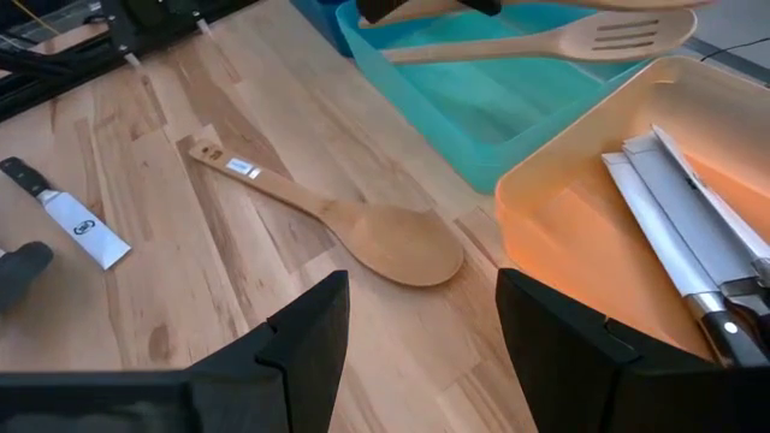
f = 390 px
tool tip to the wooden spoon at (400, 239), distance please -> 19.5 cm
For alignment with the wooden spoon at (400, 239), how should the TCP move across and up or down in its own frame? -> left by 0.5 cm / down by 6.7 cm
